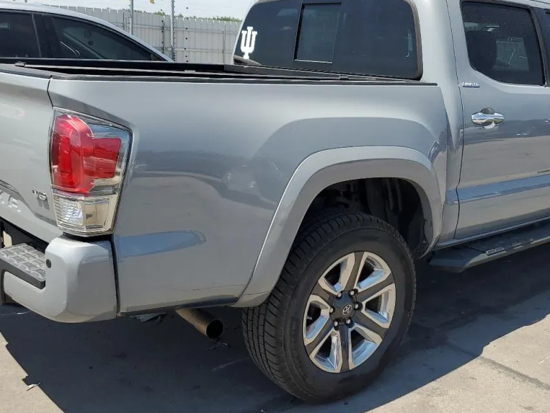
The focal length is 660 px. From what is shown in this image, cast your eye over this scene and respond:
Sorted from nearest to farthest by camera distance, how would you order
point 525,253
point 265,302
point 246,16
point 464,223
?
point 265,302 → point 464,223 → point 246,16 → point 525,253

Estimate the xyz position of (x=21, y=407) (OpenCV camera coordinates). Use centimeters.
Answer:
(-113, 90, 300)

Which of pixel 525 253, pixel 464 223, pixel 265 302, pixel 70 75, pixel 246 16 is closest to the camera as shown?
pixel 70 75

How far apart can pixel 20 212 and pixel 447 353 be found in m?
2.33

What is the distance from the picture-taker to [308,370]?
2.90m

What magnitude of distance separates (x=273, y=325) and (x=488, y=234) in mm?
1675

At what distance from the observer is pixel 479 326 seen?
402 cm

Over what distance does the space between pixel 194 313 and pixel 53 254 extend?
0.70 metres

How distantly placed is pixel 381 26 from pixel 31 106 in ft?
6.66

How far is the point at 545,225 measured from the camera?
4.27 metres

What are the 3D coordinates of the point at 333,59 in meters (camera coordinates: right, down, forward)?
(0.35, -0.88, 3.90)

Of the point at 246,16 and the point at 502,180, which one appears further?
the point at 246,16

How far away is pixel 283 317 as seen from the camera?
2762 millimetres

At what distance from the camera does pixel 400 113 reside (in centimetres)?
306

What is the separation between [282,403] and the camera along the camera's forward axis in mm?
3087

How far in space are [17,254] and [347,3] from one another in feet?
7.65

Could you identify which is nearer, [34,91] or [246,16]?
[34,91]

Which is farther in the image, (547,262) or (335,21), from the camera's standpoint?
(547,262)

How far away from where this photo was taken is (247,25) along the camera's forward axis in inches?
183

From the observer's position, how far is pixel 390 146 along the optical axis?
117 inches

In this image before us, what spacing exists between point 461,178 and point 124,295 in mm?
1927

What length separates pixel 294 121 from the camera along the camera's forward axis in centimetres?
263

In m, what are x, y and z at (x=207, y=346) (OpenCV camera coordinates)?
(-0.37, 0.76, 3.63)
